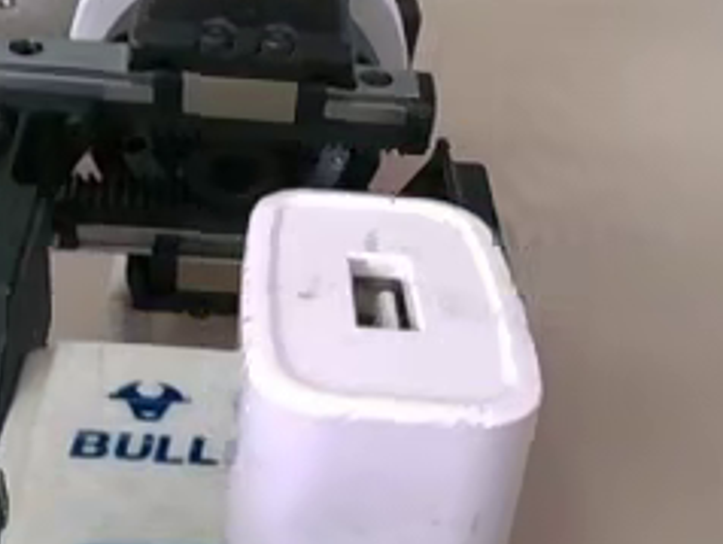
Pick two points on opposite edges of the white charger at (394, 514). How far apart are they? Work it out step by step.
Actual span ≈ 2.3 cm
Edges: (228, 500), (512, 525)
Apparent span = √((512 - 228)² + (525 - 500)²) = 285 px
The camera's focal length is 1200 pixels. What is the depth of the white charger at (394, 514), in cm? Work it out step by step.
Depth = focal length × actual span / apparent span = 1200 × 2.3 / 285 = 9.7 cm
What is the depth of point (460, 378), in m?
0.094
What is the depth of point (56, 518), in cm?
14.8
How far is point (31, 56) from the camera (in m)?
0.197
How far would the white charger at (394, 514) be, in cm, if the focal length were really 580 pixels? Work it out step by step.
Depth = focal length × actual span / apparent span = 580 × 2.3 / 285 = 4.7 cm
